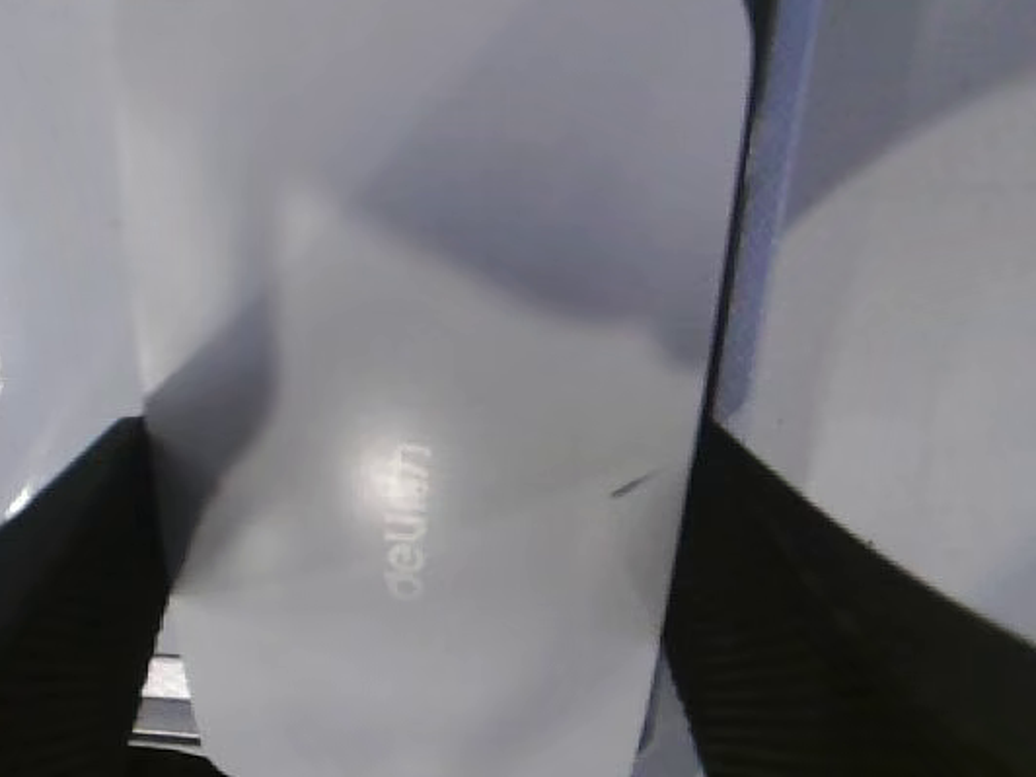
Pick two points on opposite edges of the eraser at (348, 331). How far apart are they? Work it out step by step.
Real size ≈ 5.9 cm
Endpoints: (139, 331), (713, 331)
Apparent size = 713 - 139 = 574 px
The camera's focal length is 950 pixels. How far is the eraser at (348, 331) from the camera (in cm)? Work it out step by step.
Distance from the camera = focal length × real size / apparent size = 950 × 5.9 / 574 = 9.8 cm
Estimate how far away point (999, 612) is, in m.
0.164
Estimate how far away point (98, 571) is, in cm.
9.2
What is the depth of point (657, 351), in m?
0.096
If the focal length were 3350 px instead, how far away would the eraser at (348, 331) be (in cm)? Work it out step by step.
Distance from the camera = focal length × real size / apparent size = 3350 × 5.9 / 574 = 34.4 cm
